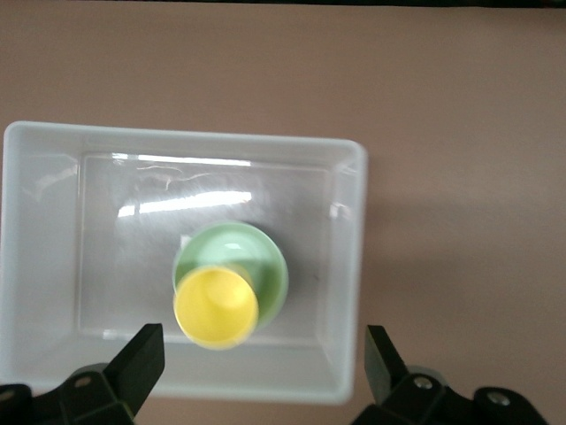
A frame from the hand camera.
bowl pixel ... (262, 266)
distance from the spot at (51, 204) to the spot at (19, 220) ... 44 mm.
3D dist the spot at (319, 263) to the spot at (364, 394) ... 172 mm.
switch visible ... No.
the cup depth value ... 324 mm.
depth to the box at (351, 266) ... 320 mm.
